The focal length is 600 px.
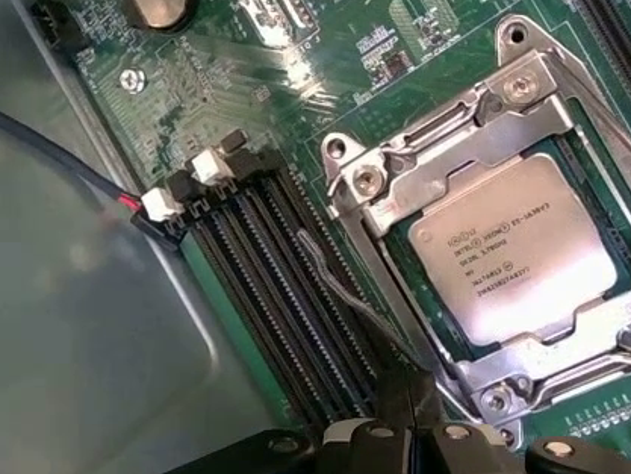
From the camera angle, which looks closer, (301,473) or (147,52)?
(301,473)

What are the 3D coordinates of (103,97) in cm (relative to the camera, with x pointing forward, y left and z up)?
(19.4, 6.8, 4.5)

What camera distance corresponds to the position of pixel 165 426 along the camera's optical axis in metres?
0.160

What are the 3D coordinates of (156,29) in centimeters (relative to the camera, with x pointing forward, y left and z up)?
(17.8, 4.7, 6.1)

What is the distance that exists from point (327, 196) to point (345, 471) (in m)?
0.092

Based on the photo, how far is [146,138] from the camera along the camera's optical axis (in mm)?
191

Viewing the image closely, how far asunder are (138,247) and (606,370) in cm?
13.6

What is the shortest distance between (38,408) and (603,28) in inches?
6.06

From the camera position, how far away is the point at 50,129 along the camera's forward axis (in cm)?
17.8

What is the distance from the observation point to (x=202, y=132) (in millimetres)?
184

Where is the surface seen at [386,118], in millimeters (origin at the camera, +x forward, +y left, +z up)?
(162, -20, 32)

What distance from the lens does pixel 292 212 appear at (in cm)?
17.4

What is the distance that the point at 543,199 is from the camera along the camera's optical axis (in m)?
0.143

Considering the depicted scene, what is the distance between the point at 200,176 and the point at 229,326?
5.2 cm

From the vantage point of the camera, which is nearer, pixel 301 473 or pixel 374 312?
pixel 301 473

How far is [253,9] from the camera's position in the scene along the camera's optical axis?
17.0cm

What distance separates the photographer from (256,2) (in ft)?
0.555

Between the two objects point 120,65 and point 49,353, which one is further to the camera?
point 120,65

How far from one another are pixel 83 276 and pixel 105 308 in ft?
0.033

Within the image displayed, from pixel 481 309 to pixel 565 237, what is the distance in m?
0.029

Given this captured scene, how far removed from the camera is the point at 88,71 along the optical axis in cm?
19.4

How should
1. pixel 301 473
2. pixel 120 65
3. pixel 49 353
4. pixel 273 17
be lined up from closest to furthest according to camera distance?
pixel 301 473
pixel 49 353
pixel 273 17
pixel 120 65

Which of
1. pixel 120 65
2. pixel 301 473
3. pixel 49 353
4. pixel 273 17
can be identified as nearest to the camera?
pixel 301 473
